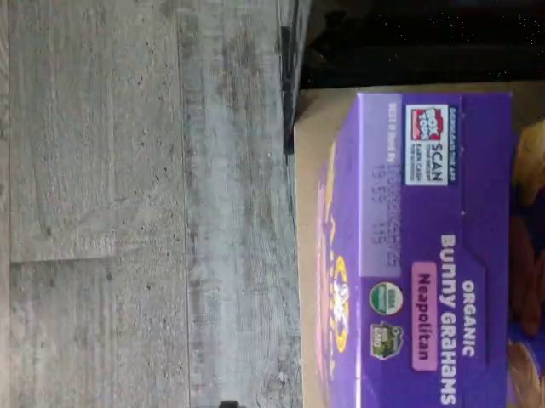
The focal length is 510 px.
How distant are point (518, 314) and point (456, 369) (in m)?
0.116

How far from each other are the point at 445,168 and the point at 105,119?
34.4 centimetres

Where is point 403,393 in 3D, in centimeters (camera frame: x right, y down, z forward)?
(3.6, 5.3, 15.0)

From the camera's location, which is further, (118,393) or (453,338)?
(118,393)

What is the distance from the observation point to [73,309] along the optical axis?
0.416 m

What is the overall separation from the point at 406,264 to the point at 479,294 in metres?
0.023

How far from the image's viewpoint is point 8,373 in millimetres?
411

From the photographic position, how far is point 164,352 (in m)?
0.415

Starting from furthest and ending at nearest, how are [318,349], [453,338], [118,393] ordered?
[118,393] > [318,349] > [453,338]

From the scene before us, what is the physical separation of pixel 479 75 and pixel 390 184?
0.229 metres

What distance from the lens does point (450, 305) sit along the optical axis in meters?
0.151

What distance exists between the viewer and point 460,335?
5.94 inches

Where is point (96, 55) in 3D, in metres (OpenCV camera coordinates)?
(-0.154, -0.133, 0.435)

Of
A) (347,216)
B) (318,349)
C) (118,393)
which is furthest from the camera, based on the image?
(118,393)

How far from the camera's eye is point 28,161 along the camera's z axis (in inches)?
16.78

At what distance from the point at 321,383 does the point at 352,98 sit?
0.193m

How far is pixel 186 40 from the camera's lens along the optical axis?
1.438 feet

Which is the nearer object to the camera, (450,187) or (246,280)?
(450,187)

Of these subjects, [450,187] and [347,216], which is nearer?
[450,187]

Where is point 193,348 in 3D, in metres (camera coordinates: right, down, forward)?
(-0.070, 0.110, 0.417)

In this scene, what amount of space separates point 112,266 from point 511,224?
0.990 feet

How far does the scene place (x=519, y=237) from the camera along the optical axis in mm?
248

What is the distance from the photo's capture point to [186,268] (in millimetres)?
422
